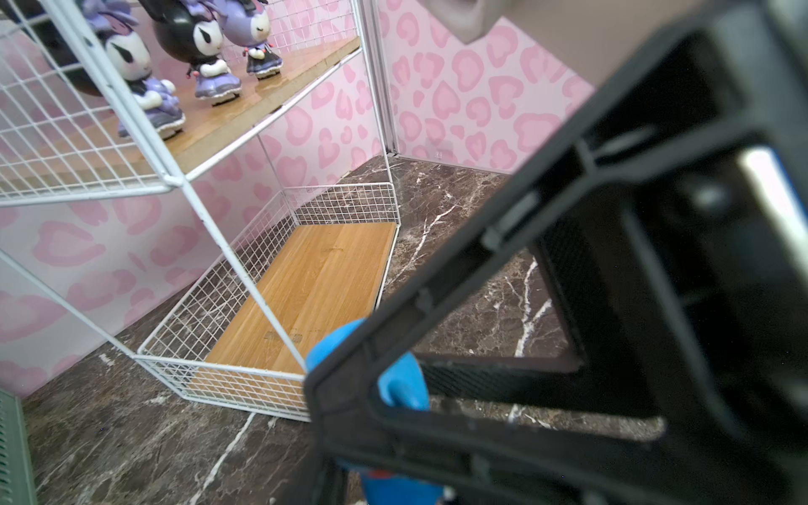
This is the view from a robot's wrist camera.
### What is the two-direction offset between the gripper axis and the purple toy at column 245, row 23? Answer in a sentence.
The gripper should go 106 mm left and 132 mm up.

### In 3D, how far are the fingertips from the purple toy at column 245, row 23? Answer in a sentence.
The gap is 250 mm.

